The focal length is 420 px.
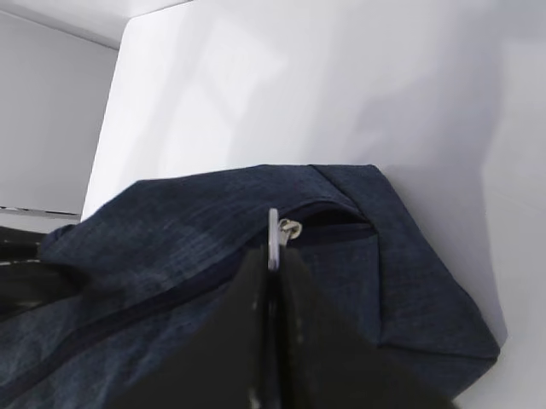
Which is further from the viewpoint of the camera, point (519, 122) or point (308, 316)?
point (519, 122)

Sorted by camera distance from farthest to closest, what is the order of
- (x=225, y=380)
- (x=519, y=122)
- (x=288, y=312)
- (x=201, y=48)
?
(x=201, y=48) > (x=519, y=122) > (x=288, y=312) > (x=225, y=380)

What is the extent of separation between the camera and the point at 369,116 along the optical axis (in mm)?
298

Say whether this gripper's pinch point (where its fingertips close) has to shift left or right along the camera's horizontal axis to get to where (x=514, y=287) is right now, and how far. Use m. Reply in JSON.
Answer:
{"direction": "right", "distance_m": 0.124}

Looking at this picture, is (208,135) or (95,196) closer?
(208,135)

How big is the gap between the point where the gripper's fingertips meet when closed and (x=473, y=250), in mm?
158

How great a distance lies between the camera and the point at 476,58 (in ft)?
0.81

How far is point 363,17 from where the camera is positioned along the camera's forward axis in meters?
0.32

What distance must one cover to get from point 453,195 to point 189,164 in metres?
0.31

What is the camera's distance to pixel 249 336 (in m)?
0.07

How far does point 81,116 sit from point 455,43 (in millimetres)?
833

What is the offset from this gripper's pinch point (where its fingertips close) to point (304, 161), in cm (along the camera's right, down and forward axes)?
(2.6, -4.8, 21.9)

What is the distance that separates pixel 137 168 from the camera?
596 mm

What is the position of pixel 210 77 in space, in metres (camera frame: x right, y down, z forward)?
(-0.073, -0.127, 0.475)

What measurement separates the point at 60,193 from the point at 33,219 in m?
0.07

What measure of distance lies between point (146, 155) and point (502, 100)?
1.513 ft

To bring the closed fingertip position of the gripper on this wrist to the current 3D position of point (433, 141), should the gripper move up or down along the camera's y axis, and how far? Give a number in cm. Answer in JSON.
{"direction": "up", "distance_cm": 5.5}

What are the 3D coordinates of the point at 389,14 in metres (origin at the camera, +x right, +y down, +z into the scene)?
(0.081, -0.123, 0.298)

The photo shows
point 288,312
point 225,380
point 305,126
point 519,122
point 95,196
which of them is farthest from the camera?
point 95,196

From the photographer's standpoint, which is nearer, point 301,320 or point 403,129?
point 301,320

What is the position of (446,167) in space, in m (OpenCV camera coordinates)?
(0.102, -0.013, 0.251)

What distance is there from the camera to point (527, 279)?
21.2cm

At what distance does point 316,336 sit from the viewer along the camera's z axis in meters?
0.07

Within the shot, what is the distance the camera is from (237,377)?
0.205 ft

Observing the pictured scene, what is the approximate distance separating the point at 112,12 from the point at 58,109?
0.27 meters

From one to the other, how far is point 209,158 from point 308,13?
17.8 cm

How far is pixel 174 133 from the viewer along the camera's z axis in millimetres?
522
